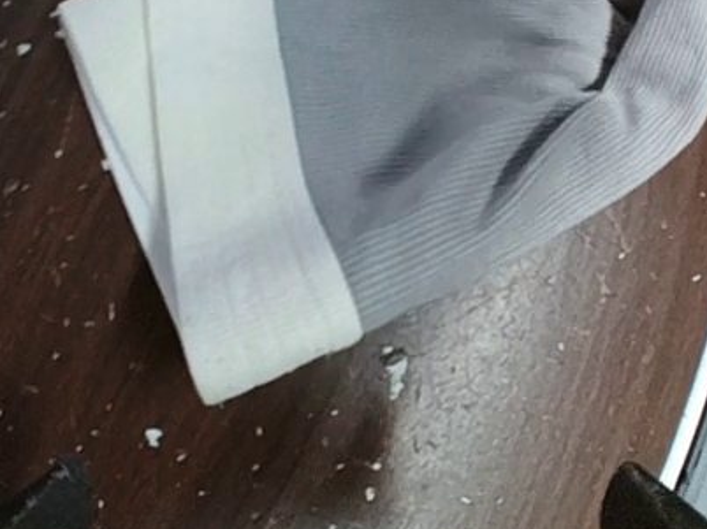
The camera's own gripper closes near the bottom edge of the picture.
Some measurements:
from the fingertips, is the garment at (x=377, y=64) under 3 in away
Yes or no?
no

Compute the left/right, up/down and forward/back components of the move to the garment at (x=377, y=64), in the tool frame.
0.3 in right, then 2.1 in up, then 3.9 in forward

